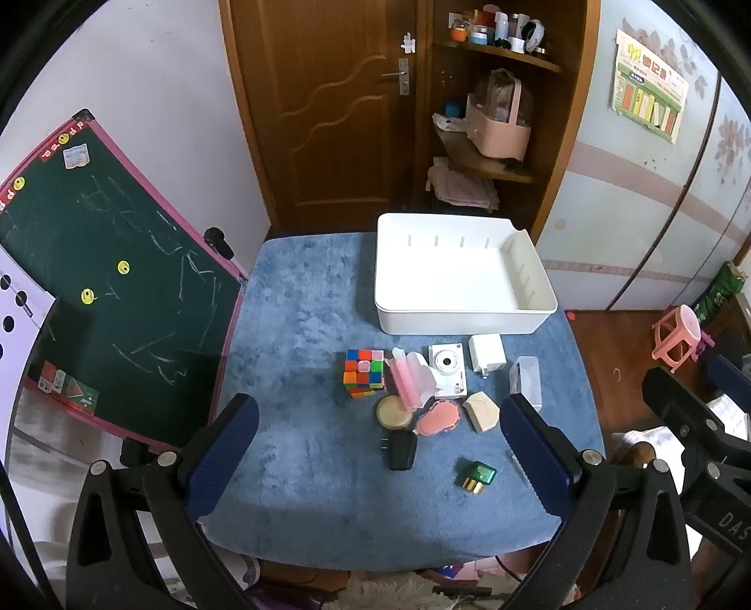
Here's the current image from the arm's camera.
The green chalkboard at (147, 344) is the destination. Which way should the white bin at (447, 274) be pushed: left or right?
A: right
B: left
B
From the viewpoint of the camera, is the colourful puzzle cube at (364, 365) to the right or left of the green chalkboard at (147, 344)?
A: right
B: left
A
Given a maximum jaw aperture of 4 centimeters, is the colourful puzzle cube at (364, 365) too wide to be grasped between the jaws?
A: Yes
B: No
A
